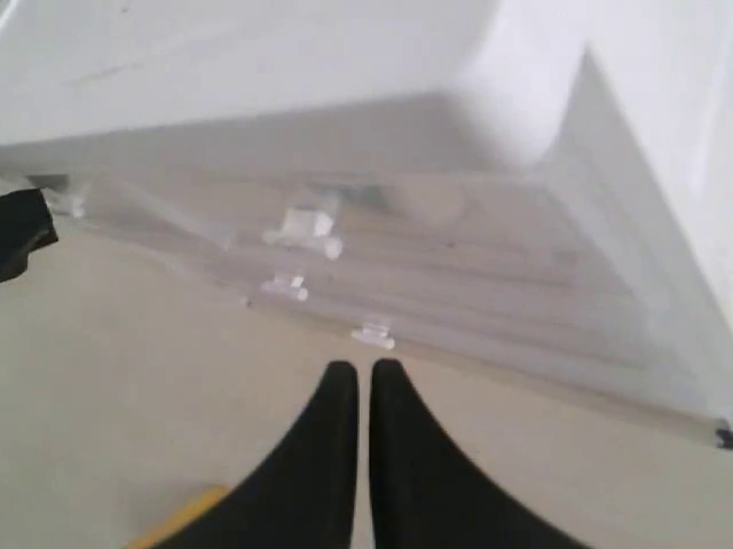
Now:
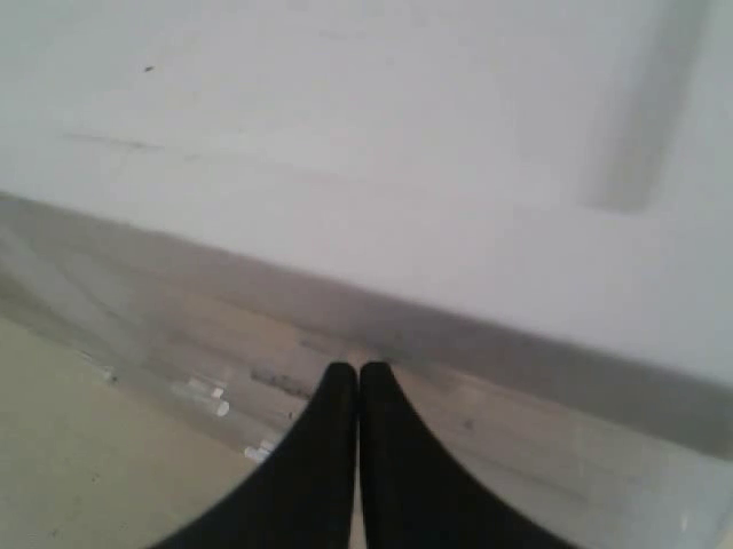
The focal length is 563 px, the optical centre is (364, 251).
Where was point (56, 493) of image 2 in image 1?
[226, 398]
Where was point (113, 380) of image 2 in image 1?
[249, 303]
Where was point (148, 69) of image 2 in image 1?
[124, 10]
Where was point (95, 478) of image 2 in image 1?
[251, 381]
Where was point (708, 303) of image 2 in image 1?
[419, 37]
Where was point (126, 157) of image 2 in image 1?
[102, 84]
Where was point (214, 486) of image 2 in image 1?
hidden
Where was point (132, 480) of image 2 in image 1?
[278, 377]
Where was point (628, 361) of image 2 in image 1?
[368, 107]
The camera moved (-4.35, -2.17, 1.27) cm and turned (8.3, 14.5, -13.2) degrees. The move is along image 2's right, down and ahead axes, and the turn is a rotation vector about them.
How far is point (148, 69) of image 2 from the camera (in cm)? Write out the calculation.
In image 1: (124, 10)
Lens distortion: small
Corrected for the turn = (124, 10) rotated by (-8.3, -14.5, 13.2) degrees = (16, 7)
Shift in x = 16 − 148 = -132 px
Pixels from centre = 16 − 364 = -348 px
Depth = (focal length × move right − pixels from centre × move ahead) / shift = (563 × (-4.35) − (-348) × 1.27) / (-132) = (-2449.05 − (-441.96)) / (-132) = -2007.09 / (-132) = 15.2 cm
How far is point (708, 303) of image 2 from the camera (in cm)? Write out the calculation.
In image 1: (419, 37)
Lens distortion: small
Corrected for the turn = (419, 37) rotated by (-8.3, -14.5, 13.2) degrees = (314, 127)
Shift in x = 314 − 708 = -394 px
Pixels from centre = 314 − 364 = -50 px
Depth = (focal length × move right − pixels from centre × move ahead) / shift = (563 × (-4.35) − (-50) × 1.27) / (-394) = (-2449.05 − (-63.5)) / (-394) = -2385.55 / (-394) = 6.1 cm
